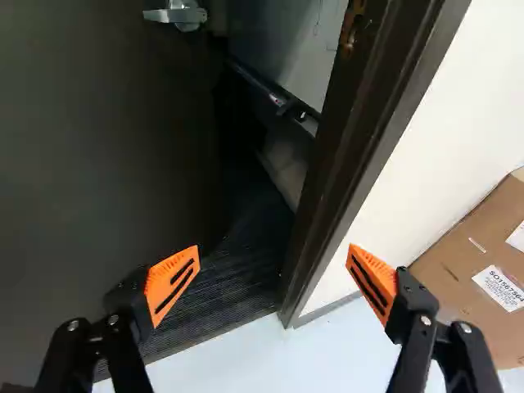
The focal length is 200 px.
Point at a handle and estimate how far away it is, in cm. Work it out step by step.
Pixel: (182, 14)
Opposite edges: (143, 16), (207, 16)
Span in the image = 207 - 143 = 64 px
Real span ≈ 14.7 cm
Depth = focal length · real span / span in the image = 200 · 14.7 / 64 = 45.9 cm
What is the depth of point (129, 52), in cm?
45.2
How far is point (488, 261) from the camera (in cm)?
69.7
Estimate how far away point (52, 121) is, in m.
0.407
